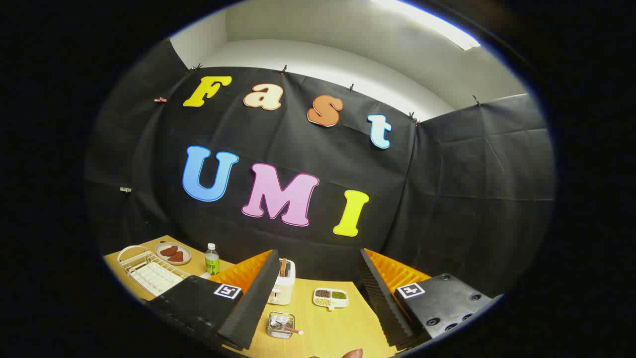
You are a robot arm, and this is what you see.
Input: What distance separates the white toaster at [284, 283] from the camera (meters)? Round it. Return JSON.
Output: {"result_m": 0.44}
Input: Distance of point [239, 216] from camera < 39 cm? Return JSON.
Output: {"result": false}
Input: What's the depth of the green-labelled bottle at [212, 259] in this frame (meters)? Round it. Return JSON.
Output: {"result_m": 0.44}
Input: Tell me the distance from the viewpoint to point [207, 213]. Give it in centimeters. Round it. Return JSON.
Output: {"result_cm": 68}
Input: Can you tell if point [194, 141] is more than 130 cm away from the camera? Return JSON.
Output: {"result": false}
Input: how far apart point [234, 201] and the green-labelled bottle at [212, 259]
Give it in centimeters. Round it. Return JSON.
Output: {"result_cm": 36}
